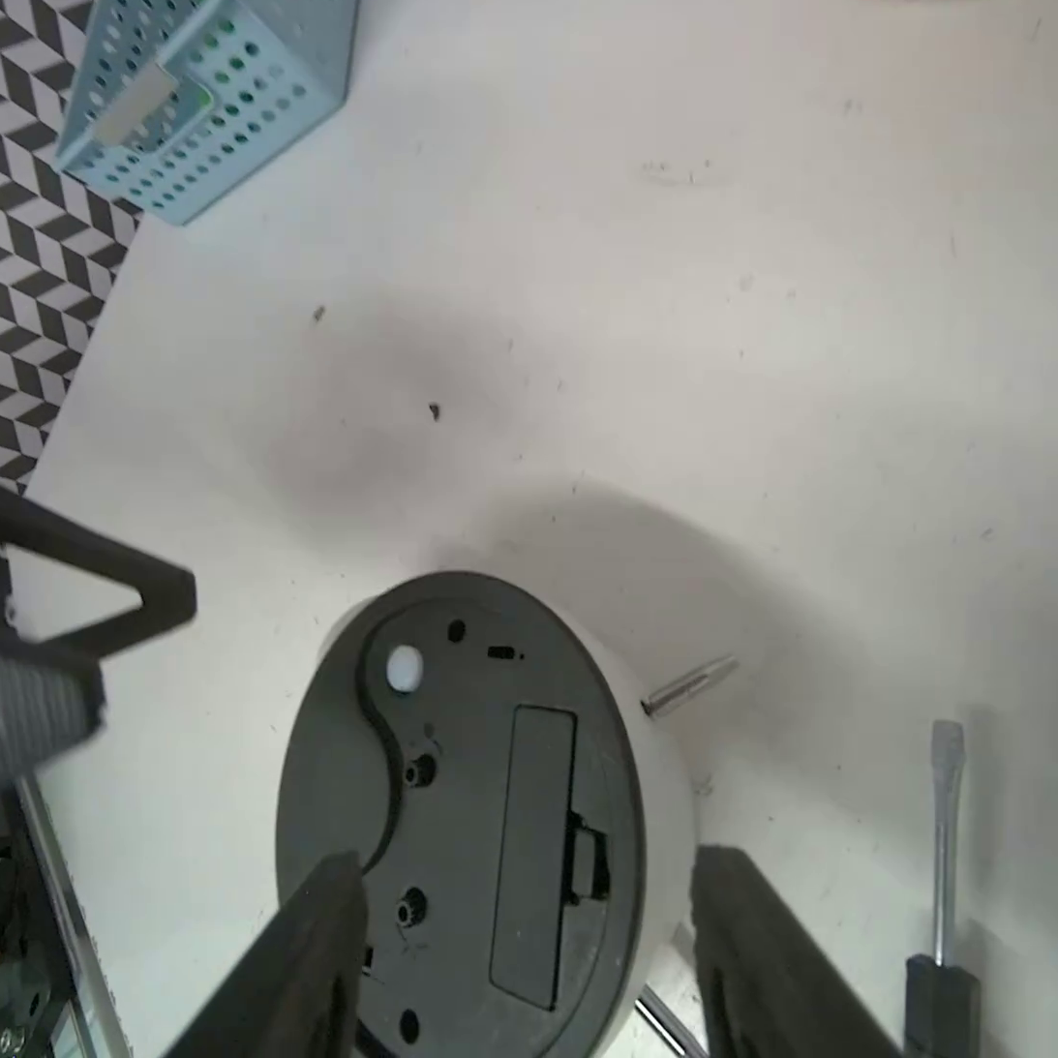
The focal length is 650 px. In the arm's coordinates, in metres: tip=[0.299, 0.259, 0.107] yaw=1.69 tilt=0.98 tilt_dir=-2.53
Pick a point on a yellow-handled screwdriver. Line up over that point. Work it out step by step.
Yellow-handled screwdriver: pixel (947, 832)
Going straight down, the gripper lands at: (641, 849)
Gap right in the image ≈ 0.050 m
Gap up in the image ≈ 0.003 m
Image right, in the arm's axes = (cos(yaw), sin(yaw)) = (cos(1.69), sin(1.69)) = (-0.119, 0.993)
Image up, in the arm's axes = (-sin(yaw), cos(yaw)) = (-0.993, -0.119)
Move = gap right × image right + gap up × image up = 0.050 × (-0.119, 0.993) + 0.003 × (-0.993, -0.119) = (-0.009, 0.049) m
Target = tip + move = (0.299, 0.259) + (-0.009, 0.049) = (0.290, 0.308) m
Distance to move = √((-0.009)² + 0.049²) = 0.050 m
Lined up already (within 0.02 m)? 0.050 ≥ 0.02, so no
